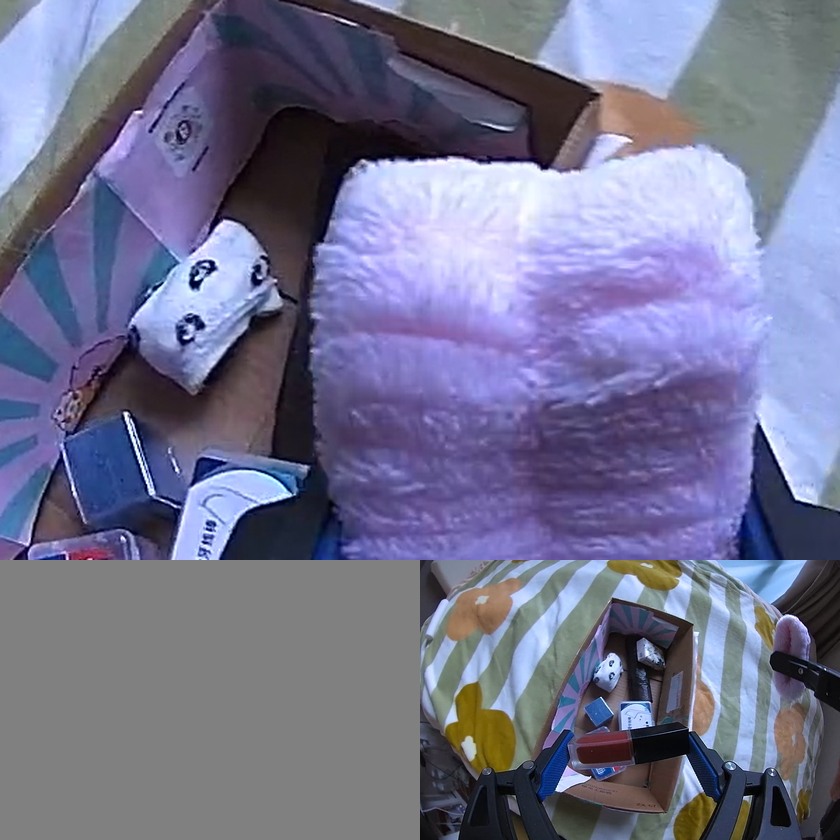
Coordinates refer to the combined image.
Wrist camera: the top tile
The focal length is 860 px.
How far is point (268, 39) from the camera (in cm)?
35.4
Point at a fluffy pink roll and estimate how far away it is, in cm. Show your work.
Pixel: (537, 450)
Opposite edges: (319, 463), (752, 441)
Apparent size = √((752 − 319)² + (463 − 441)²) = 434 px
Real size ≈ 4.8 cm
Distance = focal length × real size ÷ apparent size = 860 × 4.8 ÷ 434 = 9.5 cm
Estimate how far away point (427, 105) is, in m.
0.34
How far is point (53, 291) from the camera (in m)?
0.30
